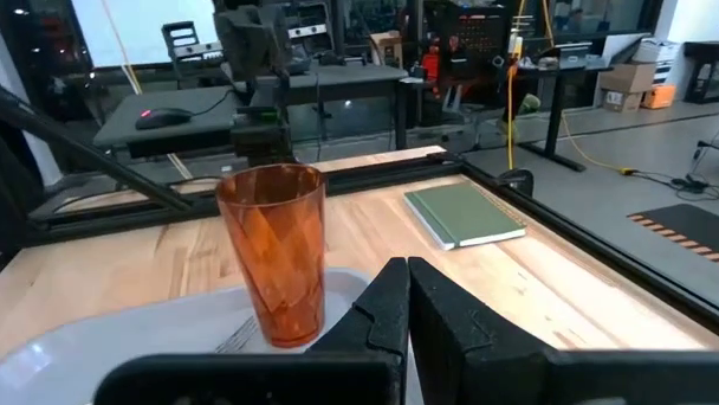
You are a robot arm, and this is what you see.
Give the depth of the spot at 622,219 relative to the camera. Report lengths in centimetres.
230

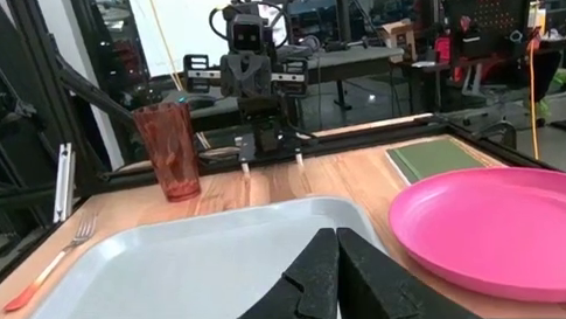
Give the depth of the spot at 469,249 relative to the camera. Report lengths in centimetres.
39

